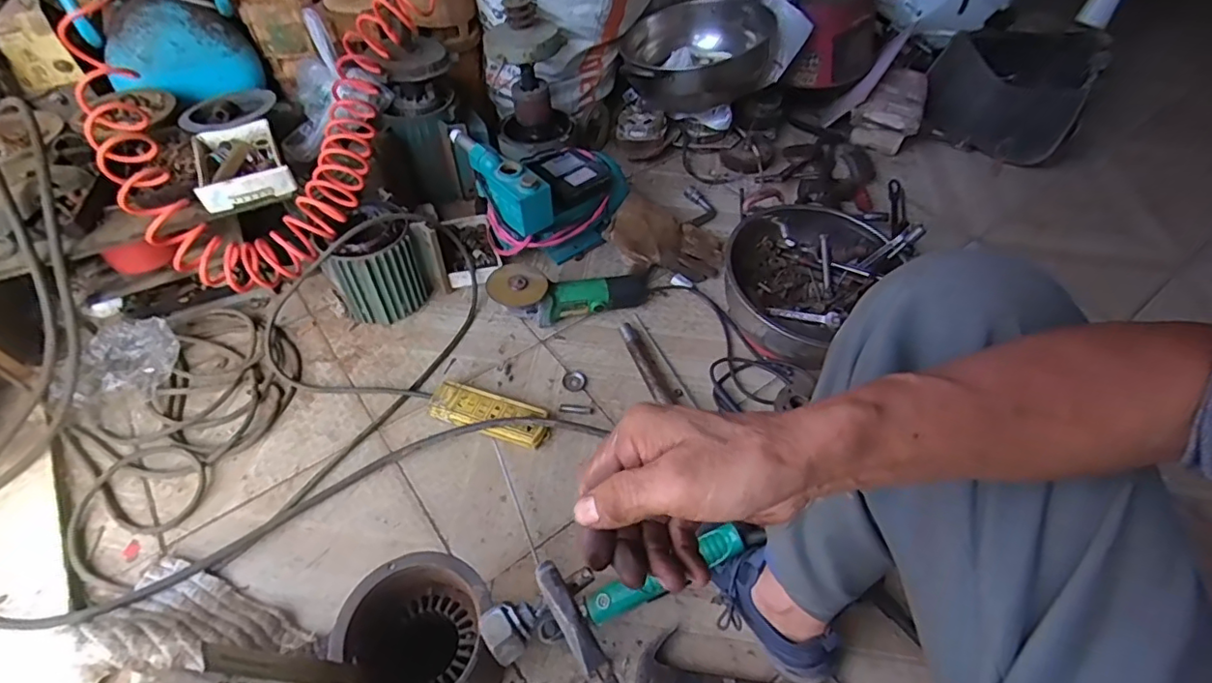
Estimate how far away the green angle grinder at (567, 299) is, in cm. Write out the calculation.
Opposite edges: (486, 291), (647, 301)
Actual size ≈ 28.4 cm
Apparent size = √((647 − 486)² + (301 − 291)²) = 161 px
Focal length ≈ 560 px
Depth = focal length × actual size ÷ apparent size = 560 × 28.4 ÷ 161 = 98.8 cm
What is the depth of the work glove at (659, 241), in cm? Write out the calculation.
Opposite edges: (614, 215), (717, 273)
Actual size ≈ 23.5 cm
Apparent size = √((717 − 614)² + (273 − 215)²) = 118 px
Depth = focal length × actual size ÷ apparent size = 560 × 23.5 ÷ 118 = 111.5 cm
